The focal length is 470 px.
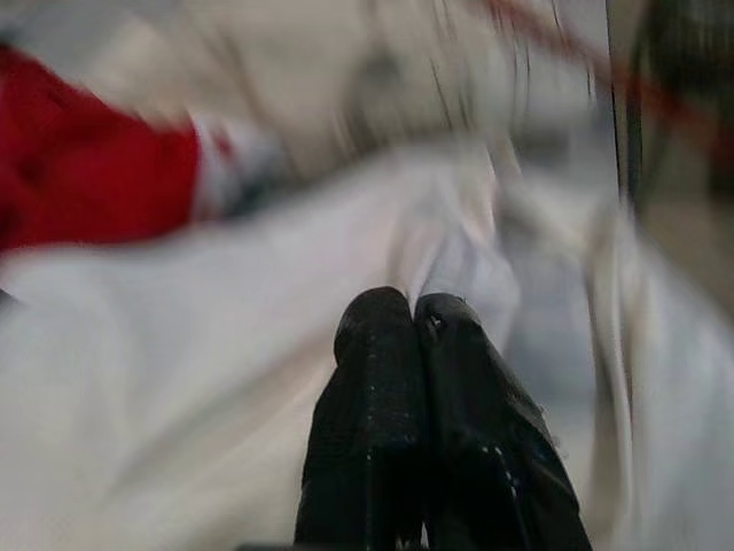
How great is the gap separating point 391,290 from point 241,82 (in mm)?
269

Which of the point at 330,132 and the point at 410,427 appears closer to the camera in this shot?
the point at 410,427

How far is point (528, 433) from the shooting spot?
61 mm

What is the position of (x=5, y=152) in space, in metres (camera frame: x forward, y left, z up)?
(0.237, 0.188, 0.065)

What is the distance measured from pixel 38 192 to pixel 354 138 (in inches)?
5.97

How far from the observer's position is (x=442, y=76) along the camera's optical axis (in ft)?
0.84

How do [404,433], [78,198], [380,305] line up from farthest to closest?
[78,198] > [380,305] > [404,433]

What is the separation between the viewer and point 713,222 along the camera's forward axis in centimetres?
90.6

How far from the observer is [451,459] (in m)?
0.06

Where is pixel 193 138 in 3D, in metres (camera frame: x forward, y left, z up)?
(0.244, 0.094, 0.074)

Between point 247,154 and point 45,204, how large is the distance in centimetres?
9.7

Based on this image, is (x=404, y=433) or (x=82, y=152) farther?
(x=82, y=152)

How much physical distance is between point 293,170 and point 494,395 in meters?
0.22

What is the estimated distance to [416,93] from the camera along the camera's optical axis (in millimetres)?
246

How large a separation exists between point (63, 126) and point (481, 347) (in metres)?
0.27

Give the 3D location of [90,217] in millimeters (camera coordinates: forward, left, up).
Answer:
(201, 122, 26)

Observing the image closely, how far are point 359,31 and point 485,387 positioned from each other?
310 millimetres

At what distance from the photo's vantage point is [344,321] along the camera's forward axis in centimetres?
8.6

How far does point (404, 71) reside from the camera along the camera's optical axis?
0.861 feet

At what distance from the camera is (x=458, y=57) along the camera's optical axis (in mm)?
265

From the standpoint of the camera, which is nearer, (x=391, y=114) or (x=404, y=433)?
(x=404, y=433)

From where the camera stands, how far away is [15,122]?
260 mm

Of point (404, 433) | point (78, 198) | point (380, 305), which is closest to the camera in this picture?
point (404, 433)
